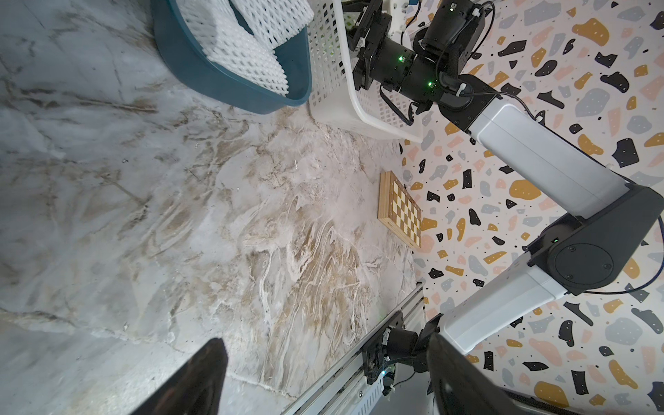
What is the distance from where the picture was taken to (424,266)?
776 millimetres

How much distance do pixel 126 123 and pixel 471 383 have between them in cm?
27.5

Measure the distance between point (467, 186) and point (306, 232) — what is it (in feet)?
1.87

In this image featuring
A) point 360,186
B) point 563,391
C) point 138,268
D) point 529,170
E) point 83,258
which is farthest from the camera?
point 563,391

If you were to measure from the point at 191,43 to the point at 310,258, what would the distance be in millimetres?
270

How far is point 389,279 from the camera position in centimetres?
57.9

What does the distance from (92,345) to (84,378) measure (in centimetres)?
2.0

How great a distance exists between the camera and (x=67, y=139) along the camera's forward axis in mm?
168

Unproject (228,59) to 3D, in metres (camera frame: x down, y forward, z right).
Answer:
(-0.121, 0.192, -0.082)

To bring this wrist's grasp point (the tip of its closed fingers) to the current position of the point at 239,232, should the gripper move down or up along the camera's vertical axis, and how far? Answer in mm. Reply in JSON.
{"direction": "up", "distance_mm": 33}

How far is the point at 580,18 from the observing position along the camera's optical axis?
544mm

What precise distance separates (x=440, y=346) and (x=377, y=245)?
1.537 ft

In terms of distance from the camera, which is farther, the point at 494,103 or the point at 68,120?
the point at 494,103

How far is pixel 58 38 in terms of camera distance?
170 mm

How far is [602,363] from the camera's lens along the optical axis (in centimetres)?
55.8

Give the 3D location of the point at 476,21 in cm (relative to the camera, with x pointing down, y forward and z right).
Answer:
(-24.6, 31.5, 20.0)

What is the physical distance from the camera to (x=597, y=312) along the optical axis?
557 mm

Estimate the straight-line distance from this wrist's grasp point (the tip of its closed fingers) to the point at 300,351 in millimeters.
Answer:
264

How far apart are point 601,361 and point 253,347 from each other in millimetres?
820

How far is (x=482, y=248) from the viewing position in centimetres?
68.3

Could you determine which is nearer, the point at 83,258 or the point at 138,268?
the point at 83,258

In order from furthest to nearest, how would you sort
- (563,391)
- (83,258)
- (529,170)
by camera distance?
1. (563,391)
2. (529,170)
3. (83,258)

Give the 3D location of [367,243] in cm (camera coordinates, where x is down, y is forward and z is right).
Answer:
(5.7, 50.8, 8.5)

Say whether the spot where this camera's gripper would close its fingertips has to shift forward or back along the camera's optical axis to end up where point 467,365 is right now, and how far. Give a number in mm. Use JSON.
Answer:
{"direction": "back", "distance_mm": 22}

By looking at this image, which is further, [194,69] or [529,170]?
[529,170]

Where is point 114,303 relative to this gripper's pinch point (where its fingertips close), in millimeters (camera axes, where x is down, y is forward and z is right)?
(13, 84, -165)

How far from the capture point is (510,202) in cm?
63.9
